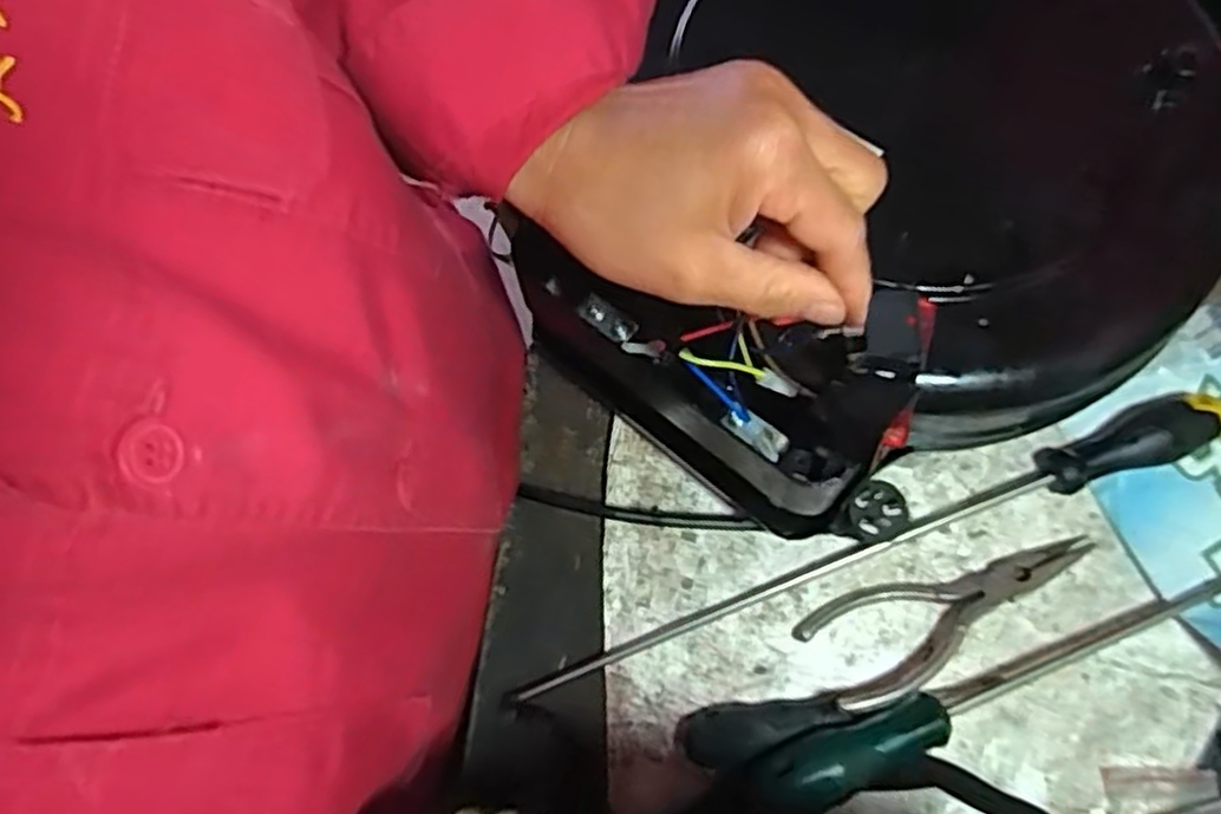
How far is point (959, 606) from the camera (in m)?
0.407
